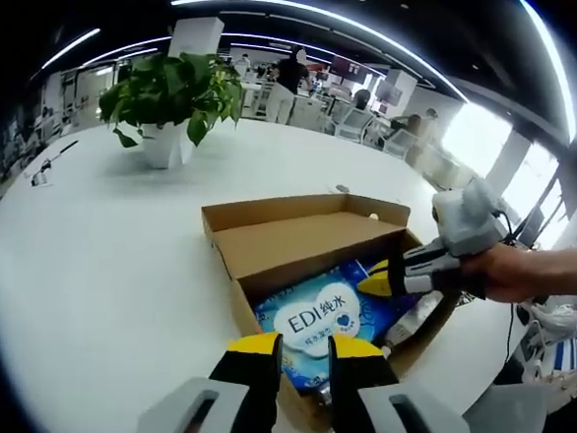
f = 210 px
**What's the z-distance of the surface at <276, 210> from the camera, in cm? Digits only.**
35.6

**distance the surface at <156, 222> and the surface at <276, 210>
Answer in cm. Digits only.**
22.0

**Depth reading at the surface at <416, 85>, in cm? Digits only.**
411.2

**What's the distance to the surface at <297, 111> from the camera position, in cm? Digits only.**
269.6

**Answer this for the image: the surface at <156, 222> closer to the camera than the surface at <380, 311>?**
Nope

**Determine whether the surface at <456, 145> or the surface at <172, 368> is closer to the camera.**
surface at <172, 368>

